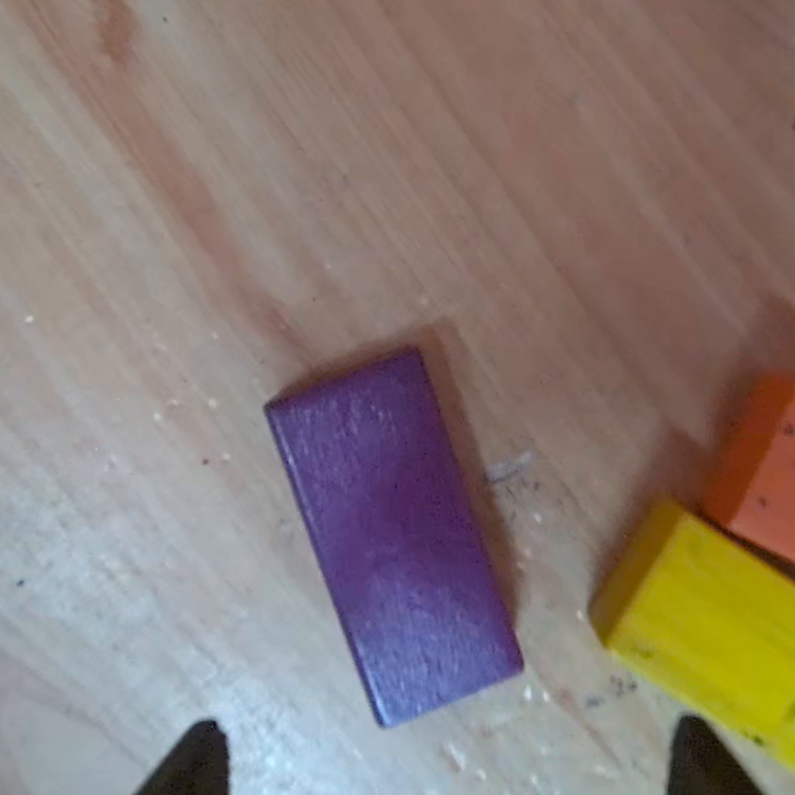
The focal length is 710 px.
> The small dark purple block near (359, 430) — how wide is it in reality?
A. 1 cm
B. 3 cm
B. 3 cm
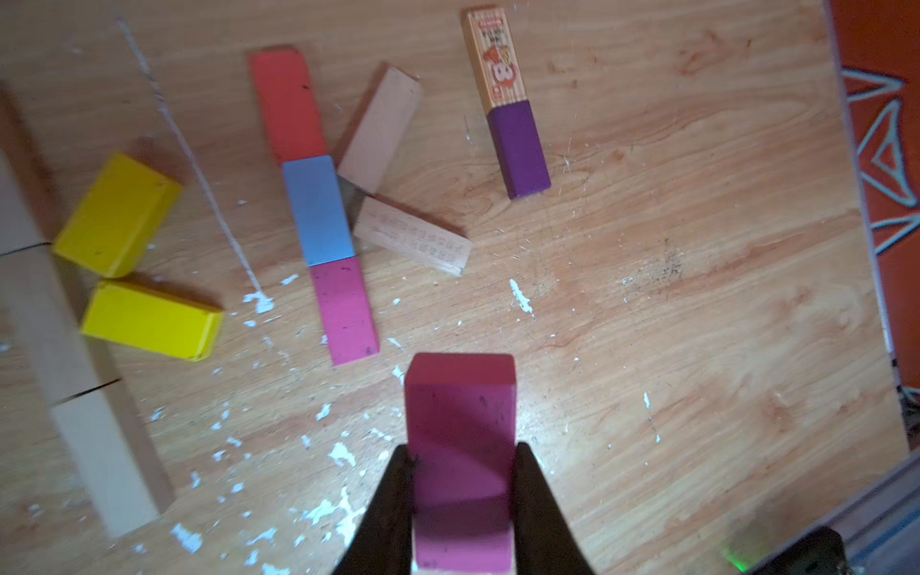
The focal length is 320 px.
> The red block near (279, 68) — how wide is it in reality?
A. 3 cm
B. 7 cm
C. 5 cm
A. 3 cm
